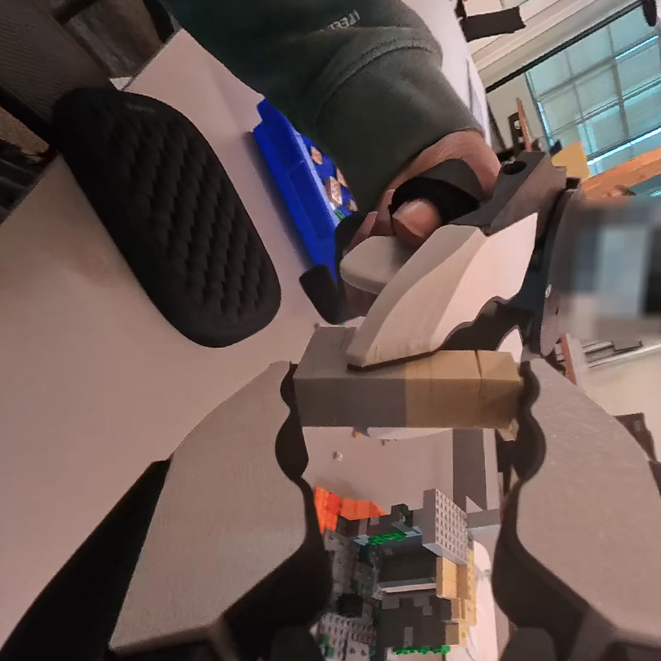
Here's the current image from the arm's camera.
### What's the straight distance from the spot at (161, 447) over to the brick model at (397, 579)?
243 millimeters.

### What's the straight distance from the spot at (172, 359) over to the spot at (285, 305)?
145 millimeters.

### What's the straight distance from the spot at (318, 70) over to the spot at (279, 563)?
239 millimeters.

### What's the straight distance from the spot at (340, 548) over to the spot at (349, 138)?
321 millimeters.

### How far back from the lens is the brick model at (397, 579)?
389 millimeters.

